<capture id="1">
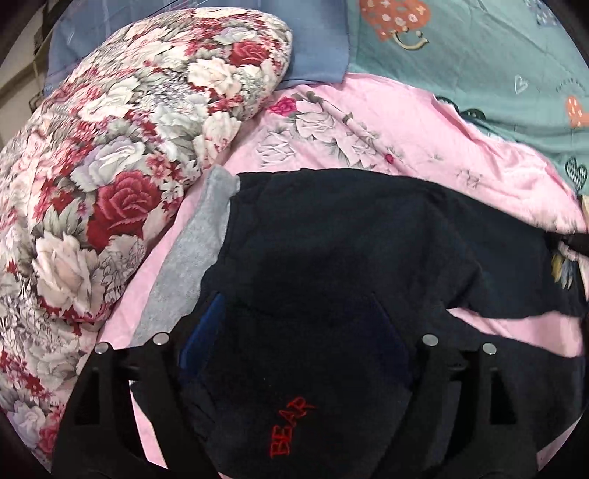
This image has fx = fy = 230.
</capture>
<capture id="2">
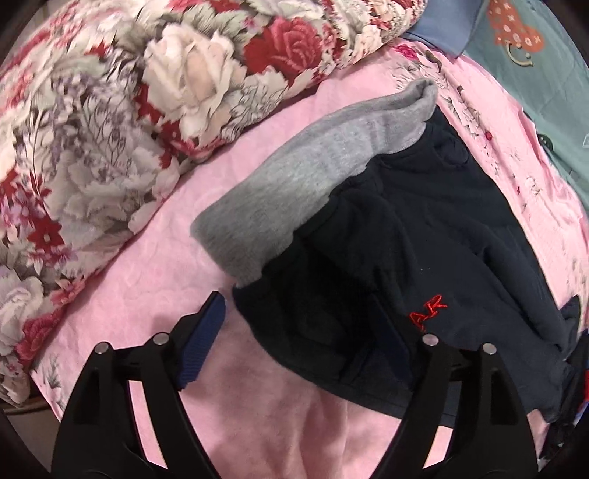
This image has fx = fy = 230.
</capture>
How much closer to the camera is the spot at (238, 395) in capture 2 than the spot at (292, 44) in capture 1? 248 millimetres
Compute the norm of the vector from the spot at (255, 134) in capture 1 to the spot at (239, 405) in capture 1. about 326 millimetres
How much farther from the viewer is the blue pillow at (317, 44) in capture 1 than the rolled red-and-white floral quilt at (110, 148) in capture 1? about 193 millimetres
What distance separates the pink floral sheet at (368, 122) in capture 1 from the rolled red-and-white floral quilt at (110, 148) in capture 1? about 361 millimetres
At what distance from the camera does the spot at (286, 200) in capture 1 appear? about 204 millimetres
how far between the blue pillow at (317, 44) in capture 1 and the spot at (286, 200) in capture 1 about 382 millimetres
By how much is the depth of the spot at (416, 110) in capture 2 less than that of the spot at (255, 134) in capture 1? 182 millimetres
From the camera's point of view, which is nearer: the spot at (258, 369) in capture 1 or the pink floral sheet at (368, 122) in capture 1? the spot at (258, 369) in capture 1
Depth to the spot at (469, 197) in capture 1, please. about 231 millimetres
